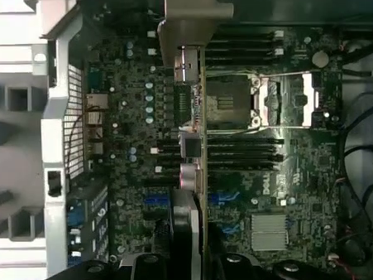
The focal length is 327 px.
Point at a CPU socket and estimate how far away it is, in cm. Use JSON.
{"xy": [240, 98], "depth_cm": 38.9}
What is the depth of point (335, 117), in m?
0.393
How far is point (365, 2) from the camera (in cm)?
29.9
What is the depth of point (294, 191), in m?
0.397
